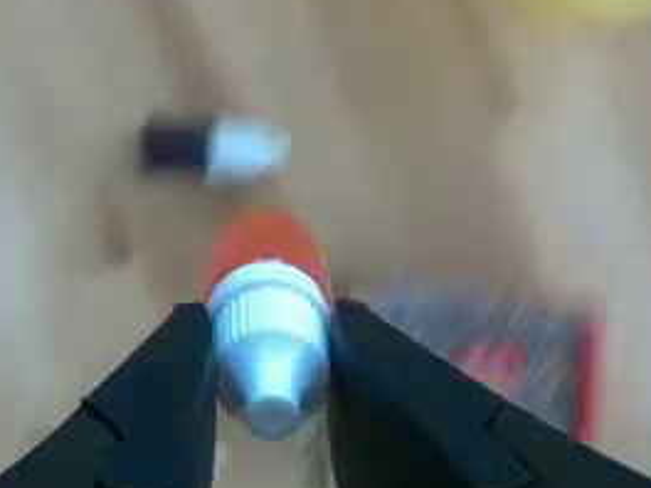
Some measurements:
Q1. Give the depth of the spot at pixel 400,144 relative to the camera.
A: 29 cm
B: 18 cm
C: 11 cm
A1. A

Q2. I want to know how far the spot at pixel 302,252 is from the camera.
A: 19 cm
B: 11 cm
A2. B

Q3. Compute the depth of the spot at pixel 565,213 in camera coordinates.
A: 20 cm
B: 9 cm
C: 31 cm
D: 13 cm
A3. C

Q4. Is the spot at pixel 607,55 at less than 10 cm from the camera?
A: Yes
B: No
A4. B

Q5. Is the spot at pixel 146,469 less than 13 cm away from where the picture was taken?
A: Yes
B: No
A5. A

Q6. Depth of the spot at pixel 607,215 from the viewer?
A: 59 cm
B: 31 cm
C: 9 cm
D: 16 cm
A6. B

